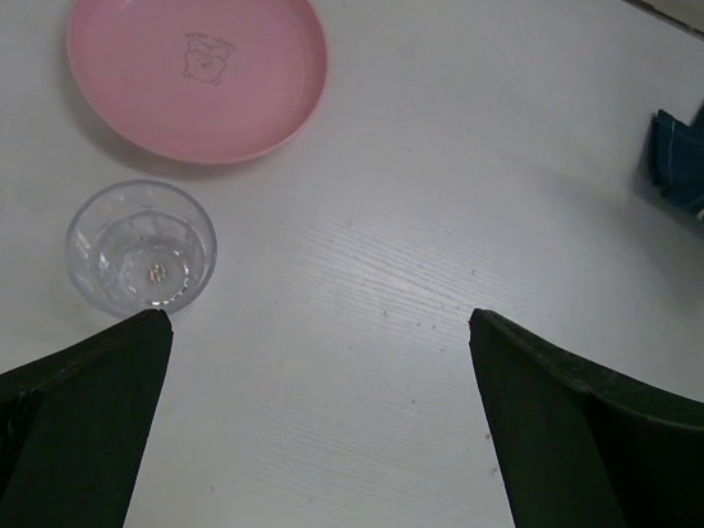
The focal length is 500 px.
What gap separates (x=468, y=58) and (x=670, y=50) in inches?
10.06

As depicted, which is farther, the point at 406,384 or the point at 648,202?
the point at 648,202

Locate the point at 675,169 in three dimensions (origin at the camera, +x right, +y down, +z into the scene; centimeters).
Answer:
(33.2, -9.7, 51.8)

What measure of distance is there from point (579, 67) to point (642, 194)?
0.475 ft

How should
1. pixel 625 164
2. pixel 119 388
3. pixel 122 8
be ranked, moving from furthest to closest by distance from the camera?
1. pixel 625 164
2. pixel 122 8
3. pixel 119 388

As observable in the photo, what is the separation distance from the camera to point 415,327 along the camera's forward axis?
410 millimetres

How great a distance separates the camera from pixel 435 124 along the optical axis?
455mm

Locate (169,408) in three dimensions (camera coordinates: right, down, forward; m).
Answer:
(-0.129, 0.102, 0.348)

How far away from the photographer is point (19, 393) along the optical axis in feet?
0.27

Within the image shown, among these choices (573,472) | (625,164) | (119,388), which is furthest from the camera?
(625,164)

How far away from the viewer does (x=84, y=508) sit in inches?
3.85

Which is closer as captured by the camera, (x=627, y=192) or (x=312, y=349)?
(x=312, y=349)

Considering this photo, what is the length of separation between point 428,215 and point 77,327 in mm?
288

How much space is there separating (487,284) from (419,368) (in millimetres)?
97

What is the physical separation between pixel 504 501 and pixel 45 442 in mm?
394

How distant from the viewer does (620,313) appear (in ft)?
1.53

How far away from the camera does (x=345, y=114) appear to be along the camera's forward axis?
43.3 cm

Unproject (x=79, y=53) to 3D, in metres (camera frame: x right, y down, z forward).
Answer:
(-0.207, -0.160, 0.371)

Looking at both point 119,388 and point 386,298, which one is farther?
point 386,298

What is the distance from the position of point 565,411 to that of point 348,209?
1.101 ft

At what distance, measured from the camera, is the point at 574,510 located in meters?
0.09

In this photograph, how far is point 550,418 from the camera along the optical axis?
0.10 m

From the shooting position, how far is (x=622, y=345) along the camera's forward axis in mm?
458
